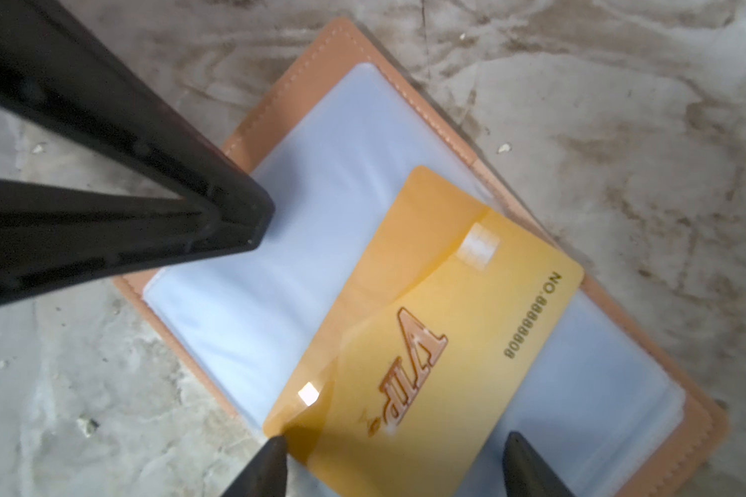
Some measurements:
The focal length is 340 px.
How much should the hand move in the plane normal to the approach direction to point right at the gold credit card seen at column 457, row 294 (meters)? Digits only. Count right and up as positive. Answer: (0.016, 0.038)
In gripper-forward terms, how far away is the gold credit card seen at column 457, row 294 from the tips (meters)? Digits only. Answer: 0.018
